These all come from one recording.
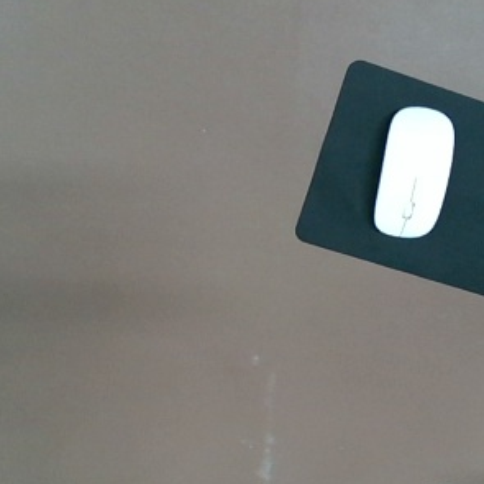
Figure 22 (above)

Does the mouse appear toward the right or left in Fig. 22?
Right.
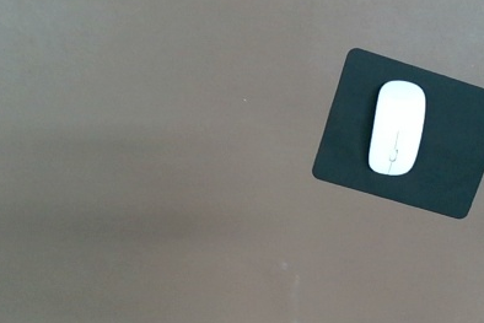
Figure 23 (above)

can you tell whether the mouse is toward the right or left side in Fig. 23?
Right.
